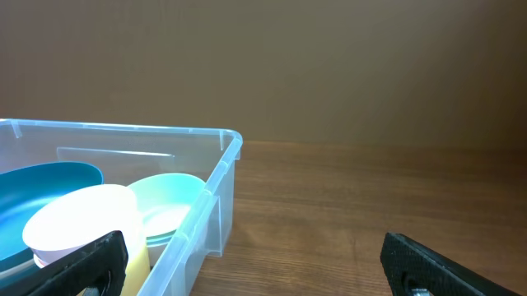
To line up with the light blue bowl near (x=34, y=184), the gripper must shift left.
The along-axis distance from the fingertips to the light blue bowl near (x=34, y=184) works out to 24.5 centimetres.
